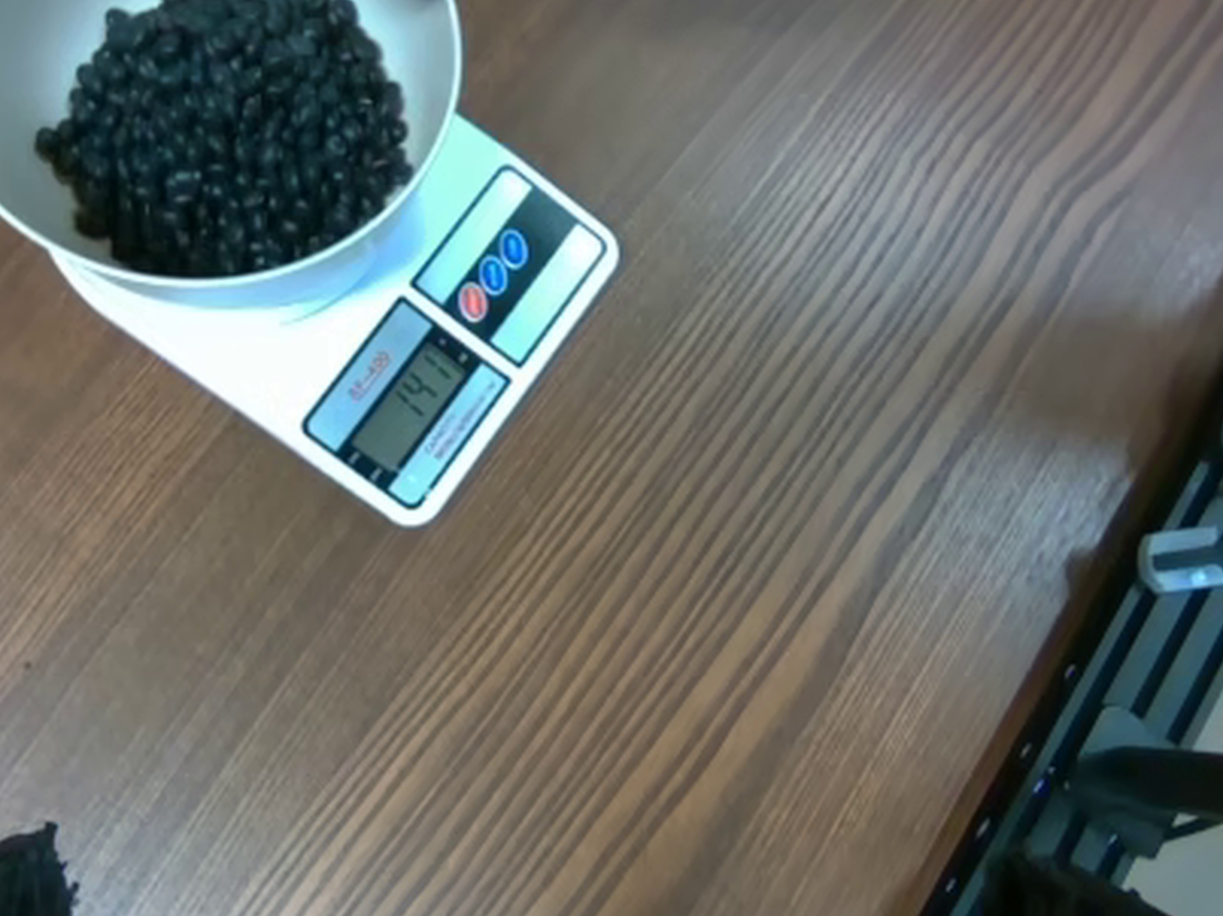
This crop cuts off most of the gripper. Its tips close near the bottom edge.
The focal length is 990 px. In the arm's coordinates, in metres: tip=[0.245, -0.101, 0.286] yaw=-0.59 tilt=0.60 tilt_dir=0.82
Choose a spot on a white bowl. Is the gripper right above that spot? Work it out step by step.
White bowl: at (4, 43)
Where the gripper would land: (464, 733)
Gap right in the image ≈ -0.161 m
Gap up in the image ≈ 0.233 m
Image right, in the arm's axes = (cos(yaw), sin(yaw)) = (cos(-0.59), sin(-0.59)) = (0.831, -0.556)
Image up, in the arm's axes = (-sin(yaw), cos(yaw)) = (0.556, 0.831)
Move = gap right × image right + gap up × image up = -0.161 × (0.831, -0.556) + 0.233 × (0.556, 0.831) = (-0.004, 0.283) m
Goal = tip + move = (0.245, -0.101) + (-0.004, 0.283) = (0.241, 0.182) m
Length of the move = √((-0.004)² + 0.283²) = 0.283 m
Lined up (within 0.02 m)? 0.283 ≥ 0.02, so no
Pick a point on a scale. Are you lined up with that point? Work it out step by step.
Scale: at (380, 380)
Where the gripper would land: (464, 733)
Gap right in the image ≈ -0.035 m
Gap up in the image ≈ 0.137 m
Image right, in the arm's axes = (cos(yaw), sin(yaw)) = (cos(-0.59), sin(-0.59)) = (0.831, -0.556)
Image up, in the arm's axes = (-sin(yaw), cos(yaw)) = (0.556, 0.831)
Move = gap right × image right + gap up × image up = -0.035 × (0.831, -0.556) + 0.137 × (0.556, 0.831) = (0.047, 0.133) m
Goal = tip + move = (0.245, -0.101) + (0.047, 0.133) = (0.292, 0.032) m
Length of the move = √(0.047² + 0.133²) = 0.141 m
Lined up (within 0.02 m)? 0.141 ≥ 0.02, so no
